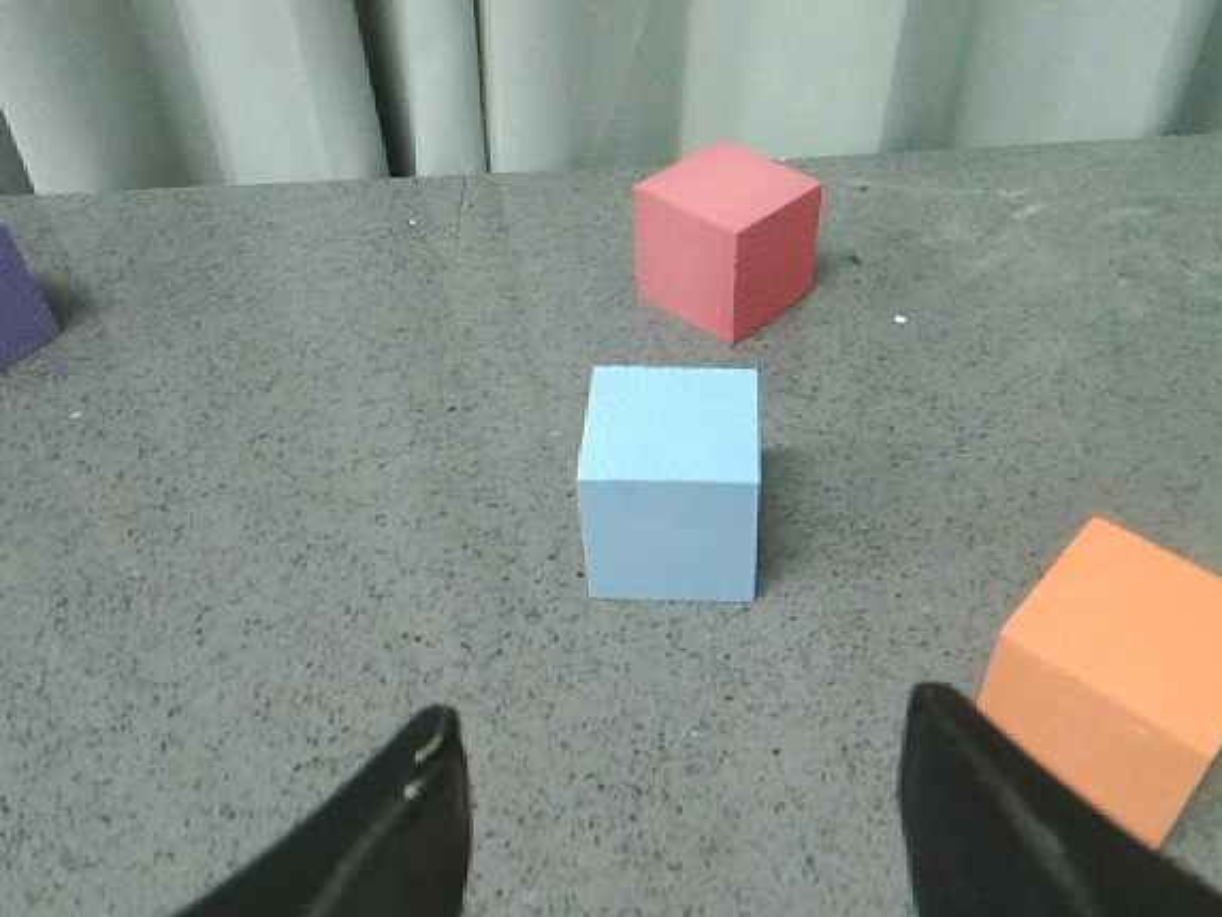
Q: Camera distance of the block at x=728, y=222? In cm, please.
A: ~45.3 cm
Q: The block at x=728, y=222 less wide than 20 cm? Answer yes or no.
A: yes
